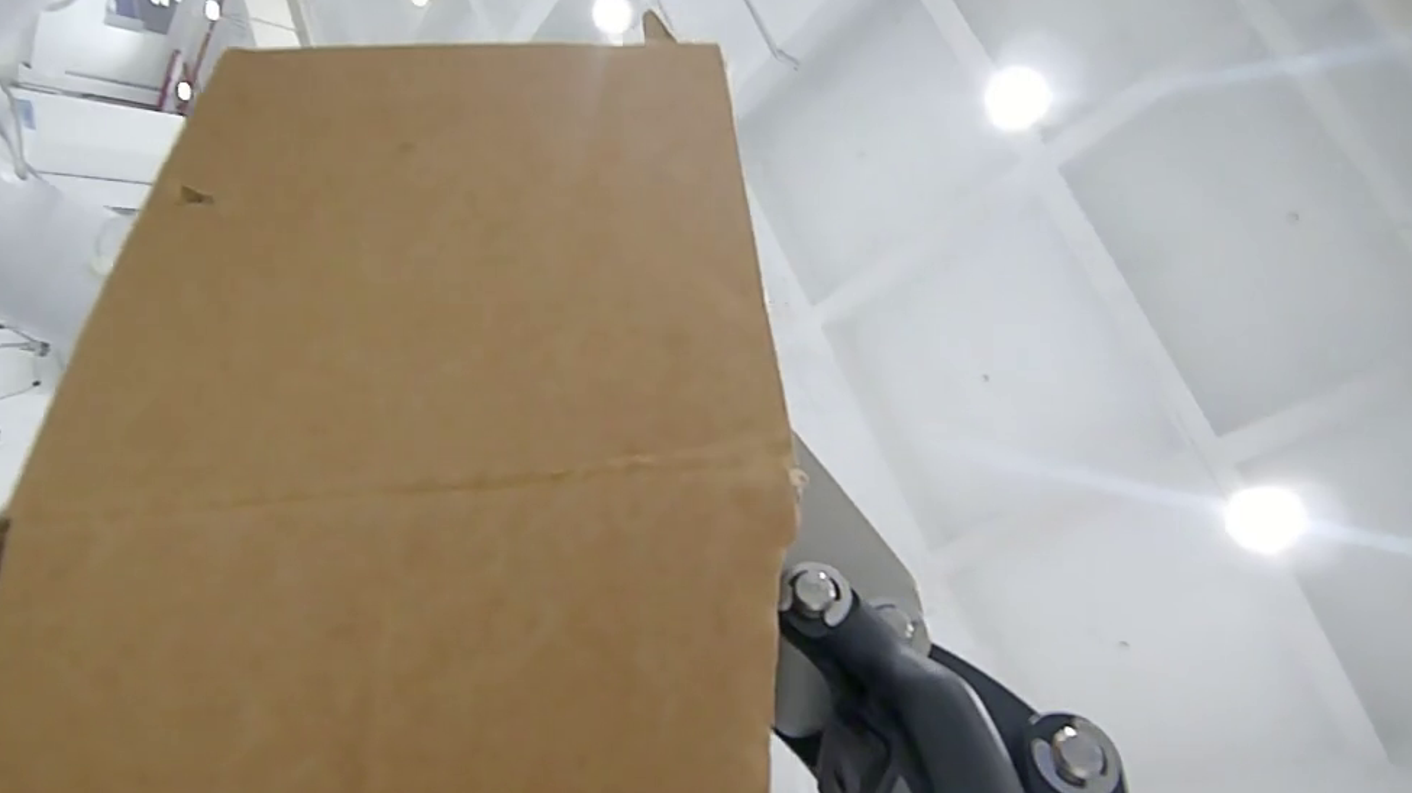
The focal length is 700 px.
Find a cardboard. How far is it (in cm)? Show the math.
Location: (404, 507)
Opposite edges: (12, 506), (793, 497)
Size in the image = √((793 − 12)² + (506 − 497)²) = 781 px
Real size ≈ 7.3 cm
Depth = focal length × real size ÷ size in the image = 700 × 7.3 ÷ 781 = 6.5 cm
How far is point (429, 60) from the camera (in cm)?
10.1
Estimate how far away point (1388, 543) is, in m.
3.71
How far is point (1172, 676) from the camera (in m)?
4.38
